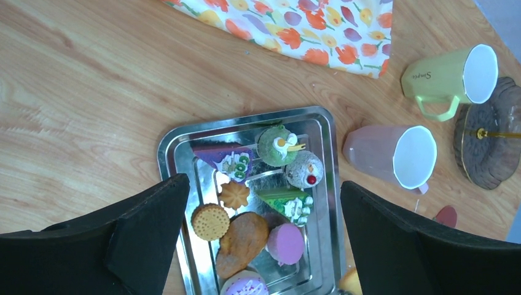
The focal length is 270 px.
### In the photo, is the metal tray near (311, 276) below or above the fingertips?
In the photo, the metal tray near (311, 276) is below the fingertips.

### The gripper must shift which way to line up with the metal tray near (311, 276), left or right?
That's right.

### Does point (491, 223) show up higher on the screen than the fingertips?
No.

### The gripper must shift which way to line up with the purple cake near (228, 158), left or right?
That's left.

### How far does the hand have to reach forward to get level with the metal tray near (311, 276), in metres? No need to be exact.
Around 0.04 m to go.

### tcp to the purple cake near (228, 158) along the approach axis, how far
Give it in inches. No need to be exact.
Estimated 5 in.

